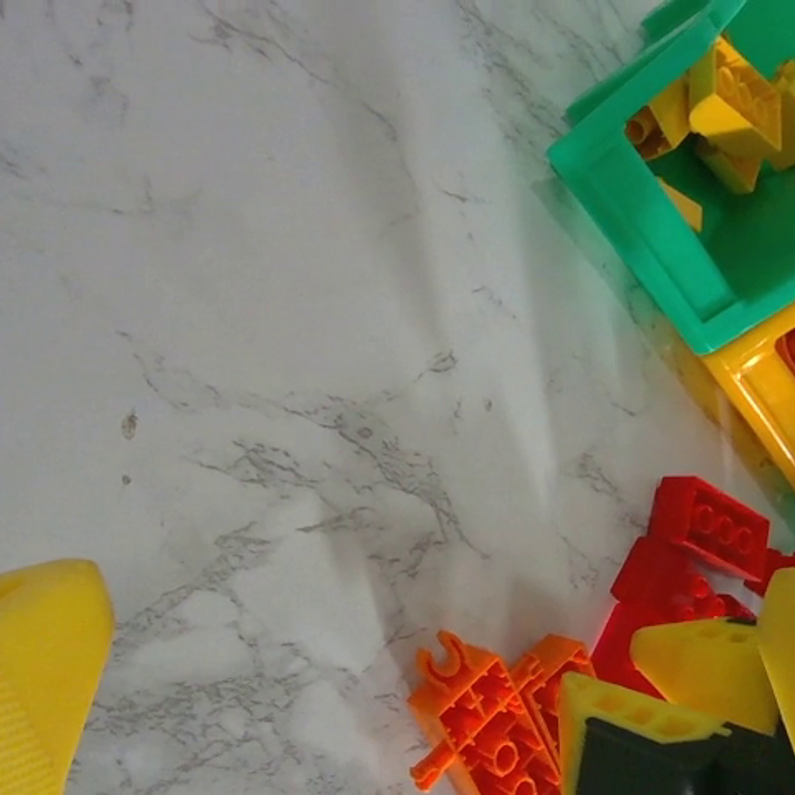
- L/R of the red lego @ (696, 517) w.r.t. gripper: right
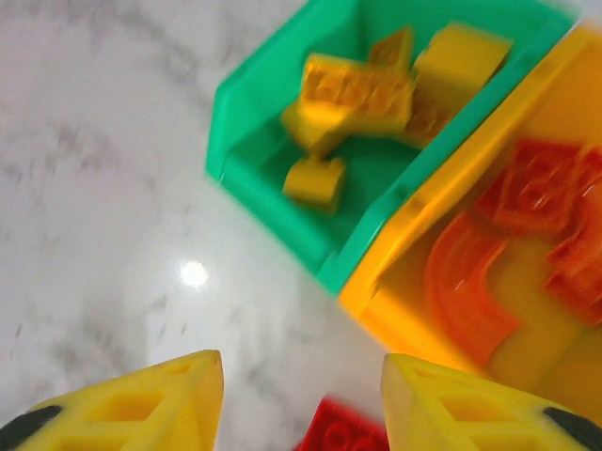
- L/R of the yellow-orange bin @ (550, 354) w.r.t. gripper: right
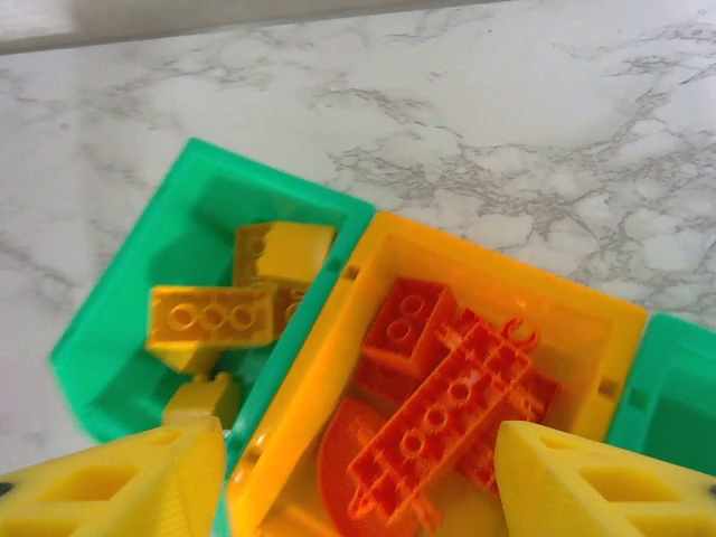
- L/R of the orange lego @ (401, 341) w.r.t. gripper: right
